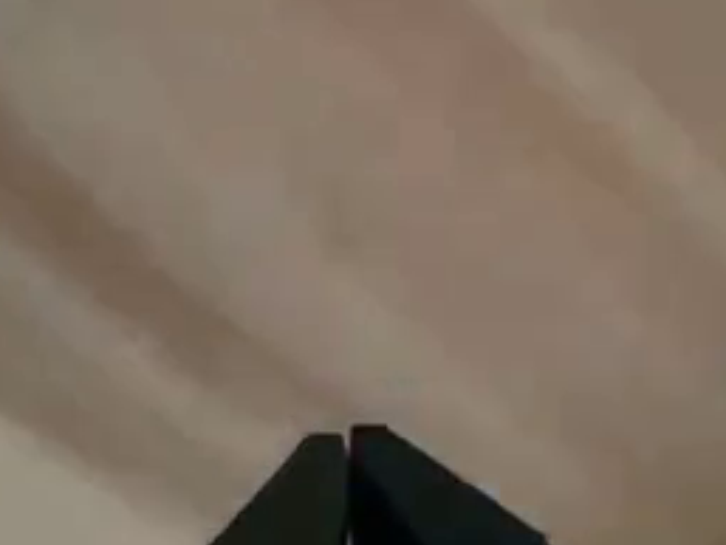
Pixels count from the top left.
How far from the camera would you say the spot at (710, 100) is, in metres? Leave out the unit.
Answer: 0.257
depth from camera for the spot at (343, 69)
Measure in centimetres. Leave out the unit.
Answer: 22.9
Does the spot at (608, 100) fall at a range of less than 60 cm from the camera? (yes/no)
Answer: yes
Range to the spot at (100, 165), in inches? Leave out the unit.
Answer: 8.5
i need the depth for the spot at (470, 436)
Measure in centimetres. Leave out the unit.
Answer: 24.8
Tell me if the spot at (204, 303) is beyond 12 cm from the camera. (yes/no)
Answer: yes
